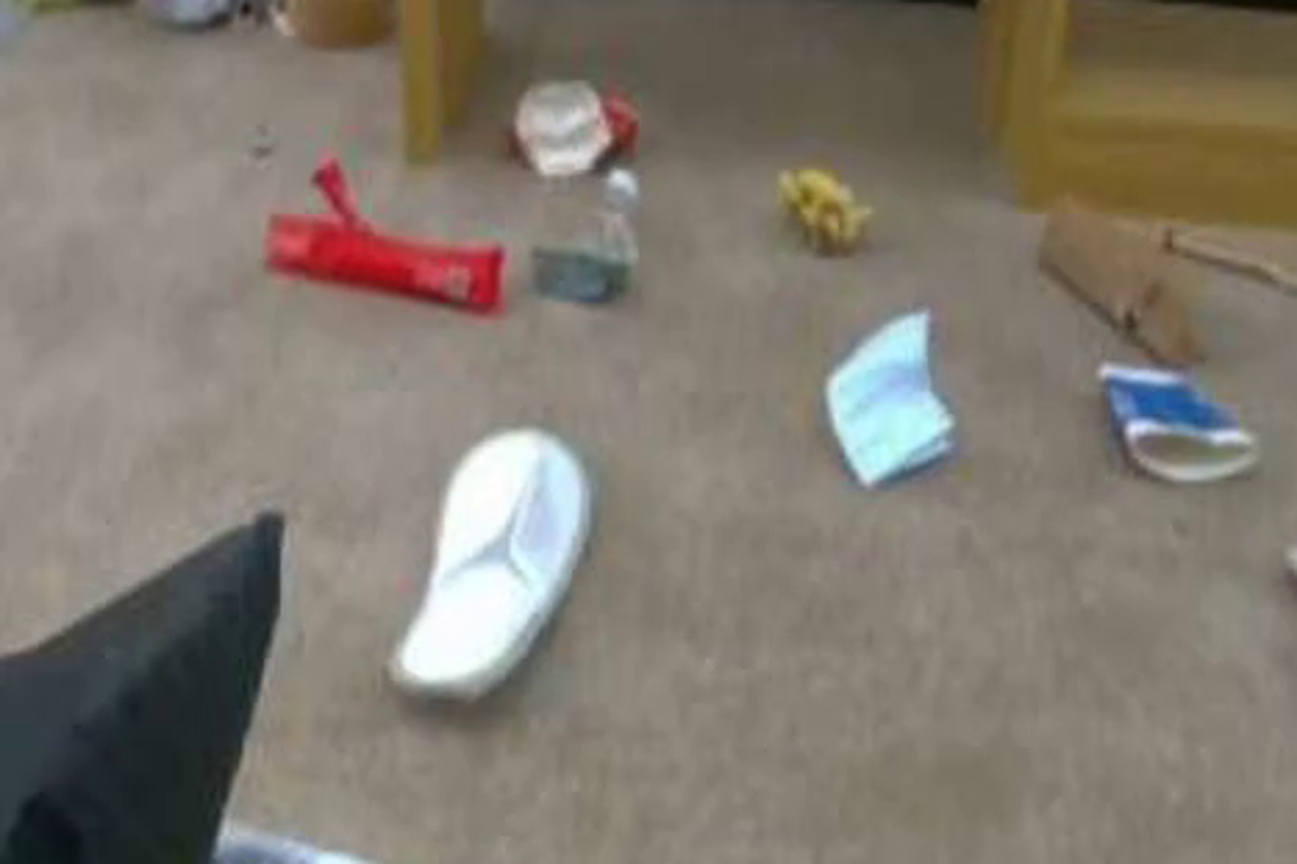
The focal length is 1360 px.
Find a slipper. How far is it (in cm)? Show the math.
Position in the image: (515, 518)
Opposite edges: (436, 549), (566, 590)
Apparent size = √((566 - 436)² + (590 - 549)²) = 136 px
True size ≈ 9.7 cm
Depth = focal length × true size / apparent size = 1360 × 9.7 / 136 = 97.0 cm
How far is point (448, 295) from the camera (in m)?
1.253
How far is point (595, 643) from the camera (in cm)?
93.3
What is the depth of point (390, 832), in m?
0.804
